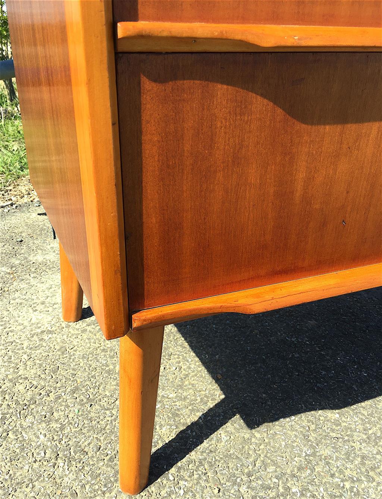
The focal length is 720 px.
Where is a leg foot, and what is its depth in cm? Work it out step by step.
Location: (137, 404)
Edges: (131, 492), (143, 330)
Size in the image = sqrt((143 - 131)**2 + (492 - 330)**2) = 162 px
Actual size ~ 15.5 cm
Depth = focal length * actual size / size in the image = 720 * 15.5 / 162 = 68.9 cm
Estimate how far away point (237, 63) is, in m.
0.541
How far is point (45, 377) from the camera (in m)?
0.890
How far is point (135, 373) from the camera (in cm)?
67.2
